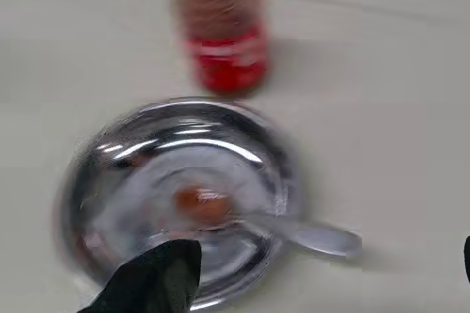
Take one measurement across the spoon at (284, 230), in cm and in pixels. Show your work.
Physical size ~ 12.1 cm
Edge pixels: (175, 199), (360, 252)
Size in pixels = sqrt((360 - 175)**2 + (252 - 199)**2) = 192 px
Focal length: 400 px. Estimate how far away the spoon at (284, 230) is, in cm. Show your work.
Depth = focal length * physical size / size in pixels = 400 * 12.1 / 192 = 25.2 cm
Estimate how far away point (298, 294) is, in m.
0.223
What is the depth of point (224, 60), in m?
0.261
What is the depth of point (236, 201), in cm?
24.9
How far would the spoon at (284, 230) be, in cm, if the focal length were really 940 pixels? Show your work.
Depth = focal length * physical size / size in pixels = 940 * 12.1 / 192 = 59.2 cm
